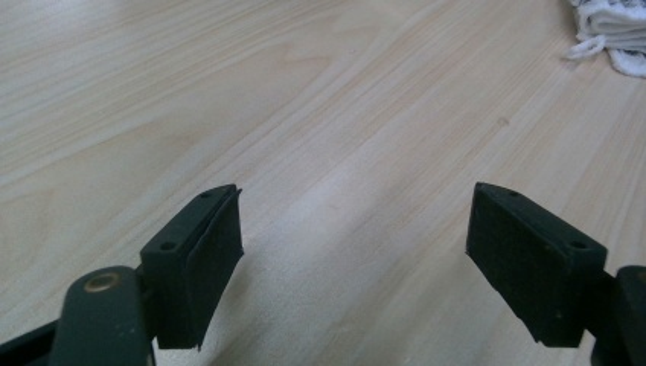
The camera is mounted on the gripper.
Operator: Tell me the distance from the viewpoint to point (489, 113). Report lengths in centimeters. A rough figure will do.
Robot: 17
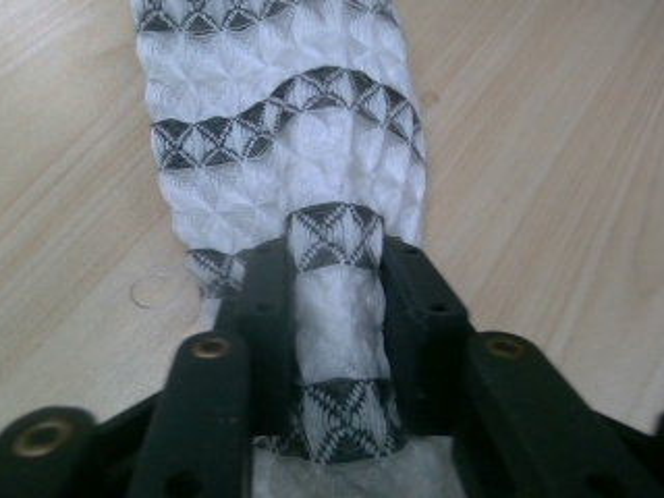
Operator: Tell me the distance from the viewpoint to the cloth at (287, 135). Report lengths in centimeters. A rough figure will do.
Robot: 10
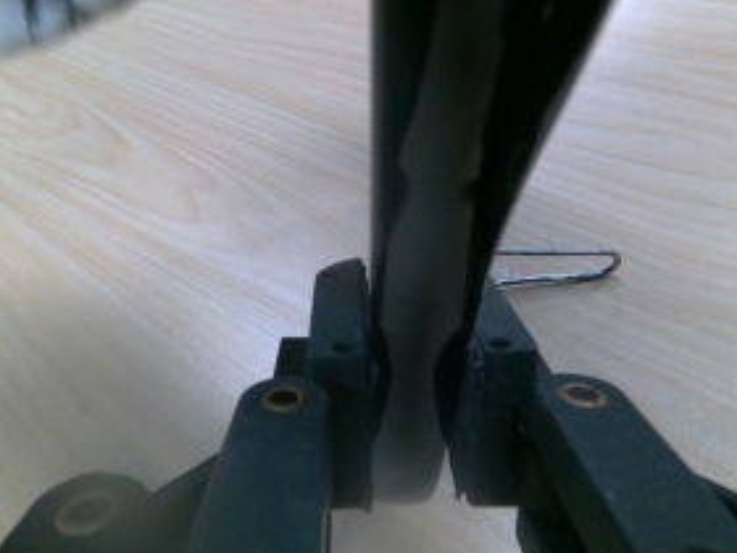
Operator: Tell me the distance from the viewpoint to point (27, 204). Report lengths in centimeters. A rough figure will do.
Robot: 29
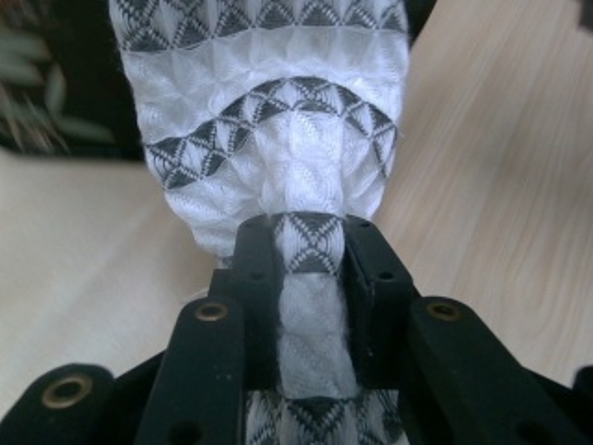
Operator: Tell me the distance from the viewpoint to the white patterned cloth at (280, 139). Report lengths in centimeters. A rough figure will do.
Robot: 9
